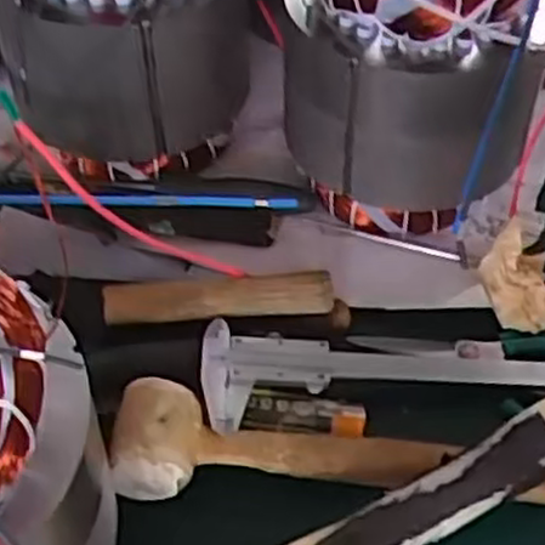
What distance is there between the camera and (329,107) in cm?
51.4

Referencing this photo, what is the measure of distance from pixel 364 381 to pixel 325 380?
2.2 centimetres

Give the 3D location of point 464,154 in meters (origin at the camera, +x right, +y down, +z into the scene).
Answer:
(0.109, -0.067, 0.512)

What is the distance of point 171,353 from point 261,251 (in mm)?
101

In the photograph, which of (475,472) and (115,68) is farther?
(115,68)

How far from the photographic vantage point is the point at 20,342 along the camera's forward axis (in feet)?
1.05

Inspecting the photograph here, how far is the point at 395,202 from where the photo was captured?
541mm

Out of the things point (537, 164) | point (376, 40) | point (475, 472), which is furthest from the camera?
point (537, 164)

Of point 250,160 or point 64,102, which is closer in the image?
point 64,102

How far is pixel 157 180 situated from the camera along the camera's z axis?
0.60 m

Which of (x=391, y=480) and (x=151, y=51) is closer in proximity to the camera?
(x=391, y=480)

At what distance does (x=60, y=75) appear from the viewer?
0.53m

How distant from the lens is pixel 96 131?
1.898 ft

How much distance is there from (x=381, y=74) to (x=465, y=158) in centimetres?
7.6

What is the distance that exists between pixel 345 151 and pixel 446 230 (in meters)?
0.10

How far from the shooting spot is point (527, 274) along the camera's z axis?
0.52m

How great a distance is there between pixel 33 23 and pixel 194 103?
11.9 centimetres

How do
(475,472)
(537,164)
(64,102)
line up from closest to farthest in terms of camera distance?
(475,472)
(64,102)
(537,164)

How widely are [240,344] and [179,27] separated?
0.617ft

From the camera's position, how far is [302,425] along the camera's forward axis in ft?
1.60

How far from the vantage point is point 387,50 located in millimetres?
487

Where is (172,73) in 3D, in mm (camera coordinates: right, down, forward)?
(-61, -123, 563)

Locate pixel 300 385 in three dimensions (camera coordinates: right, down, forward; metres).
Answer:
(0.015, 0.061, 0.491)
